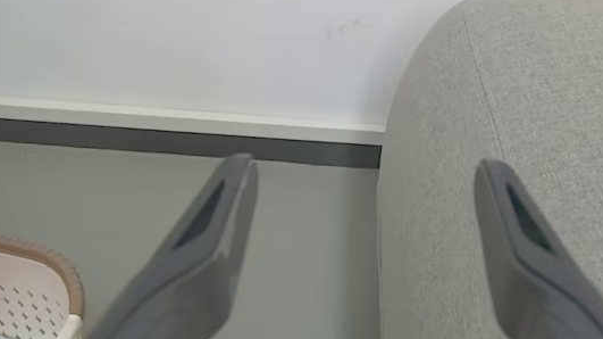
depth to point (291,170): 74.5 centimetres
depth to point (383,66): 64.3 centimetres
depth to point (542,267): 7.5 centimetres
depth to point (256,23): 62.1 centimetres
